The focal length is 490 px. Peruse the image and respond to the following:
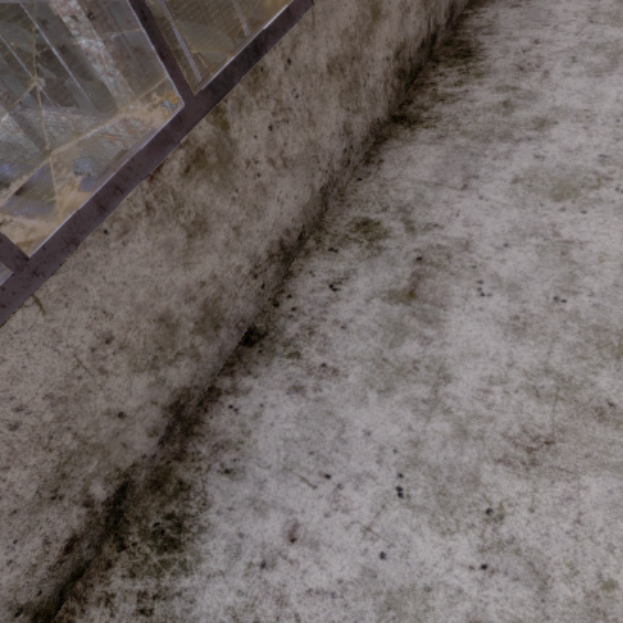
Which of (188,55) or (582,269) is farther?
(188,55)

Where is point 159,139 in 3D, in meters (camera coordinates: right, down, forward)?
(-0.45, -0.53, 1.57)

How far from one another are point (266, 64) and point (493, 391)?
1460mm

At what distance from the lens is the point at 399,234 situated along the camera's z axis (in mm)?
2223

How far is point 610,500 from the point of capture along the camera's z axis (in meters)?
1.34

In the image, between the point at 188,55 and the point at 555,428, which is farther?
the point at 188,55

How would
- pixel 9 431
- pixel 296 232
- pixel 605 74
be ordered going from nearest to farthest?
1. pixel 9 431
2. pixel 296 232
3. pixel 605 74

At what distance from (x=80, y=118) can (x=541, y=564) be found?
37.9 feet

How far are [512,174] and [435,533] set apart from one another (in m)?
1.65

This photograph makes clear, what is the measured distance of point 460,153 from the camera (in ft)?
7.98

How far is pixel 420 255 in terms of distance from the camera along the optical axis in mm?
2109

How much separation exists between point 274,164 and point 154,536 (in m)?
1.44

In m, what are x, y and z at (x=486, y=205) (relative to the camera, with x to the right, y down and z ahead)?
(0.81, -0.49, 2.17)

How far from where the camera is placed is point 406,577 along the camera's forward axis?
1.41 metres

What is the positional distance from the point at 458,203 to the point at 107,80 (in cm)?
829

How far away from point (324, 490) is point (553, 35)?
9.69 feet

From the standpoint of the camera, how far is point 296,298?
218cm

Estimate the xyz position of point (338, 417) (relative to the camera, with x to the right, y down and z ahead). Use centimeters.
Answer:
(11, 38, 178)

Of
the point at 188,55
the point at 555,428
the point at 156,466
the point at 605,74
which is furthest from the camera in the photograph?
the point at 188,55

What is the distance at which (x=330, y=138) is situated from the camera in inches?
91.6

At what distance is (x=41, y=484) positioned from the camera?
153cm

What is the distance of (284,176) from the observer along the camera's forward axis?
2.11m

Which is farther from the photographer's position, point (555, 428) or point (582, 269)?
point (582, 269)
